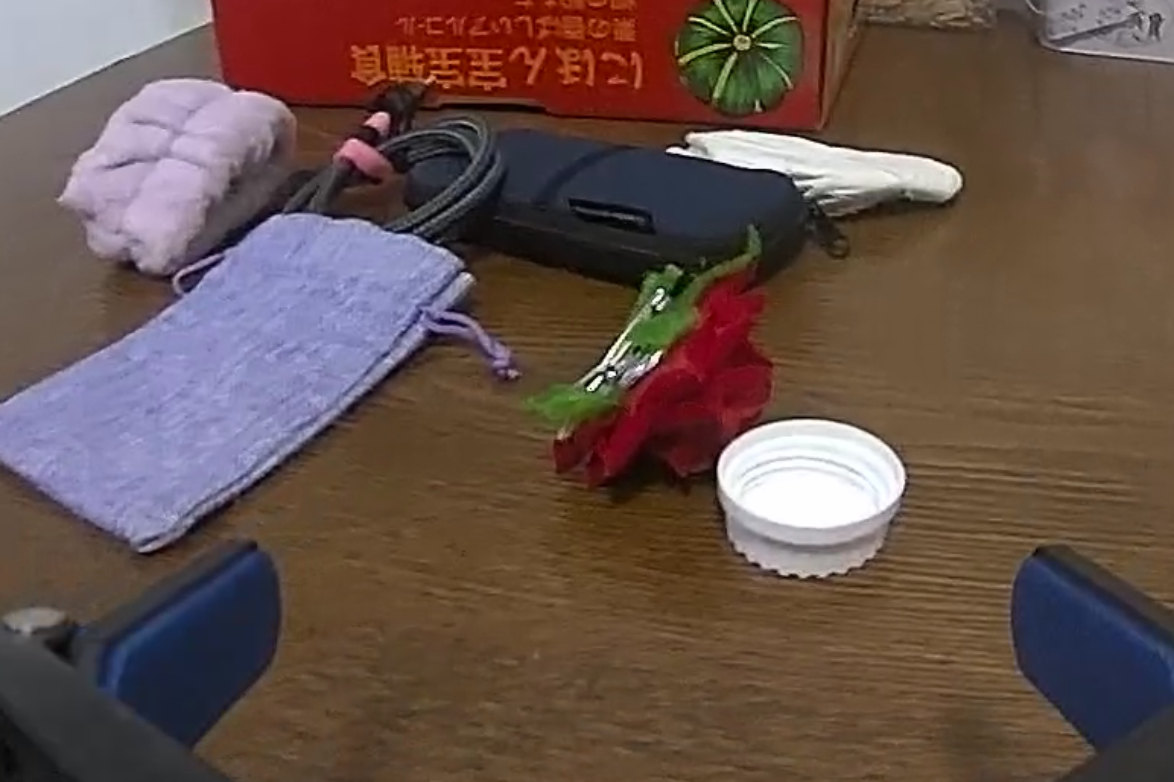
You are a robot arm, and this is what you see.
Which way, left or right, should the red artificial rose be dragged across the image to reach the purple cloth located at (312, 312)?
left
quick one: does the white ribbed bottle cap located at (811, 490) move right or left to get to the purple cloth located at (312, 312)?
left
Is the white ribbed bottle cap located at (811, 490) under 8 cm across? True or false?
true
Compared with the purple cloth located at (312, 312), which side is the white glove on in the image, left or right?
right
